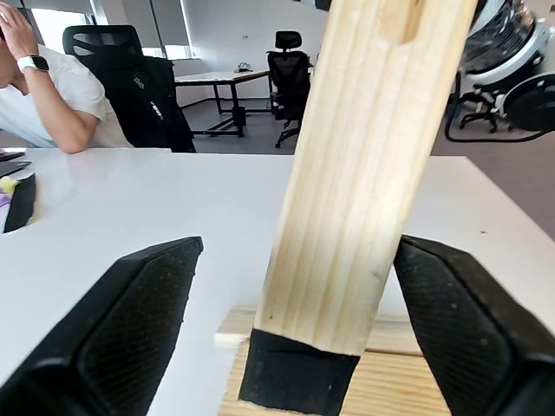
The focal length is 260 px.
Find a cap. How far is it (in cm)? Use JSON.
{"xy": [291, 372], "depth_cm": 9.6}
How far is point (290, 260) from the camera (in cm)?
9.4
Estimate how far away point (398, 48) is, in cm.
8.4
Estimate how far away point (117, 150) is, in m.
0.780
